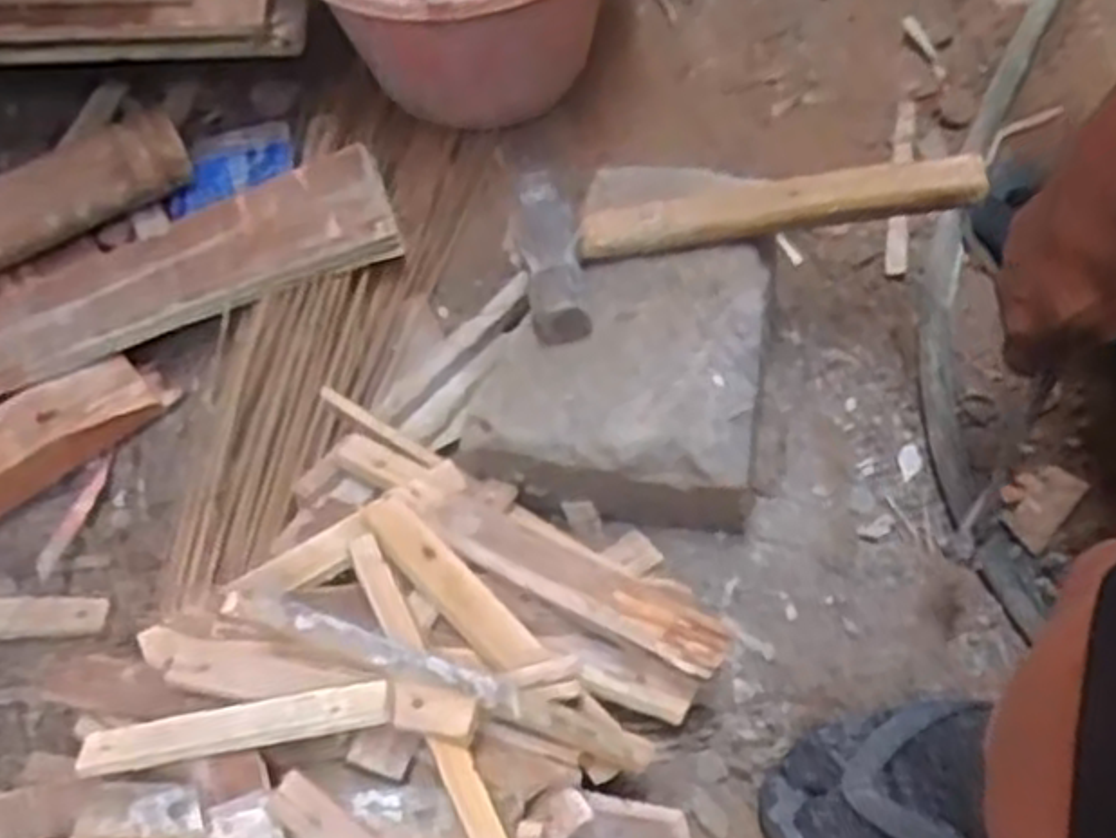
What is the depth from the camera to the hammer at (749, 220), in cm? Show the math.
Edges: (513, 217), (981, 198)
True size parallel to the image plane ≈ 28.1 cm
Apparent size = √((981 − 513)² + (217 − 198)²) = 468 px
Focal length ≈ 1210 px
Depth = focal length × true size ÷ apparent size = 1210 × 28.1 ÷ 468 = 72.7 cm
